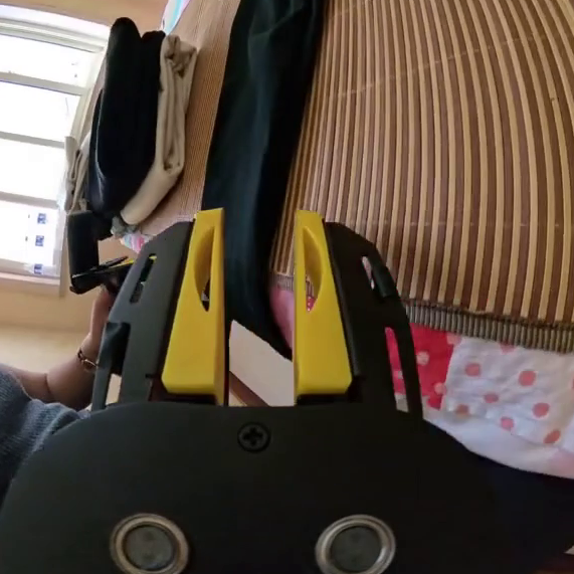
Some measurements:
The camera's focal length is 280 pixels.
Say the depth of point (306, 106). Use cm. No need to be exact. Reply in plain English.
That's 21 centimeters.

Depth of point (186, 64) from the viewer? Use cm. No need to be exact. Reply in plain English.
Roughly 42 centimeters from the viewpoint.

please estimate depth for point (154, 319)
Use cm. No need to be exact. Reply in plain English.
The depth is 7 centimeters.

What's the z-distance of point (442, 65) from the camera? Use cm. No need to be exact. Reply in plain English.
Maybe 12 centimeters.

Can you estimate how far point (186, 64) is from point (454, 390)? Use cm. No need to be exact. Reply in plain English.
Roughly 64 centimeters in a straight line.

From the camera's viewpoint, is point (454, 390) closer in than point (50, 309)? Answer yes or no.
yes

What's the depth to point (407, 296)? Use cm. No need to be exact. Reply in plain English.
Looks like 15 centimeters.

Point (407, 296) to point (50, 309), how far? Use cm. No need to be exact. Reply in plain English.
184 centimeters or so.

